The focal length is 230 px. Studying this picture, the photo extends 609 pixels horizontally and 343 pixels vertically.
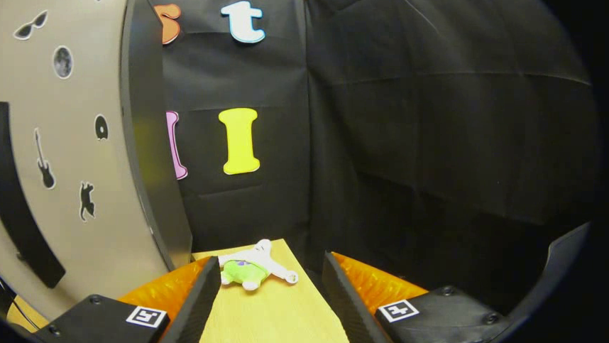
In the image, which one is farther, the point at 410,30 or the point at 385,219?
the point at 385,219

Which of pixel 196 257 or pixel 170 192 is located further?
pixel 196 257

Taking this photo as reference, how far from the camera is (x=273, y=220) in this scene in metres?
0.98

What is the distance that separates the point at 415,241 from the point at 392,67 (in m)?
0.59

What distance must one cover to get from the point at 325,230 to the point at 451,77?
0.84 m

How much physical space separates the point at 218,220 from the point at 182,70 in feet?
2.24

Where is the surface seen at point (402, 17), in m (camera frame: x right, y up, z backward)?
(0.315, 0.489, -0.476)

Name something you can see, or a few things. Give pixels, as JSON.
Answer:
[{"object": "open door", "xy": [45, 165]}]

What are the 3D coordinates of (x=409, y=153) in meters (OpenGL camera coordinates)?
(0.307, 0.052, -0.608)

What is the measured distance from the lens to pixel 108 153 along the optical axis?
0.23m

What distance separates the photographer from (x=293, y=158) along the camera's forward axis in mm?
952

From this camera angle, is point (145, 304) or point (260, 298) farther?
point (260, 298)

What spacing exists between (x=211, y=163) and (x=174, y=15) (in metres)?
0.72

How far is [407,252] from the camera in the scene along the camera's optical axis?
65.2 cm

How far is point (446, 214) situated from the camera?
0.53 metres

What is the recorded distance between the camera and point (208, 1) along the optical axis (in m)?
0.64

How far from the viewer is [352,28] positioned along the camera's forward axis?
0.65 meters

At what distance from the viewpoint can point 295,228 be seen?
105.8 centimetres
